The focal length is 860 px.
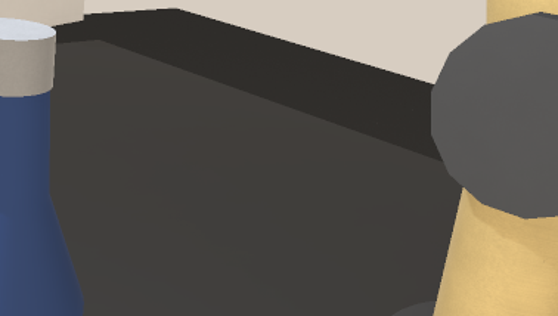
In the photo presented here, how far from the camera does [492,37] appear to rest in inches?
16.43

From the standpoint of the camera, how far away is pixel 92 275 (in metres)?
0.592

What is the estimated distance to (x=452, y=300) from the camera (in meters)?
0.482

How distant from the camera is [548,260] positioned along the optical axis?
1.472ft

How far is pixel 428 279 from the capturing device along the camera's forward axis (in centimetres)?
66.9

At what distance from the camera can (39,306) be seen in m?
0.266

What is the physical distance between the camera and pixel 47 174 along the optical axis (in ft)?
0.885

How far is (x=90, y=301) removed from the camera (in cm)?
55.9
